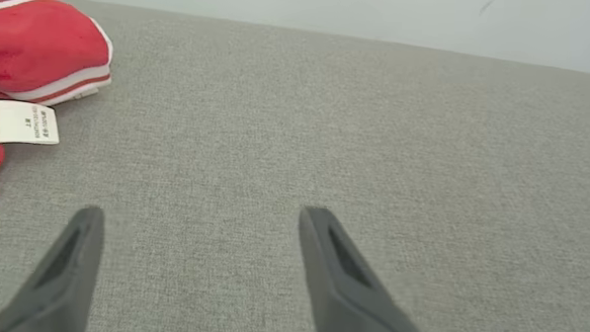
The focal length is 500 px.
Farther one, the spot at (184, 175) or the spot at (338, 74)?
spot at (338, 74)
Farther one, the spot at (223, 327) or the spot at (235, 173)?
spot at (235, 173)
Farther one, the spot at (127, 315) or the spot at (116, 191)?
spot at (116, 191)
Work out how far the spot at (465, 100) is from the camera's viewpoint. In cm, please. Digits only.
40.0
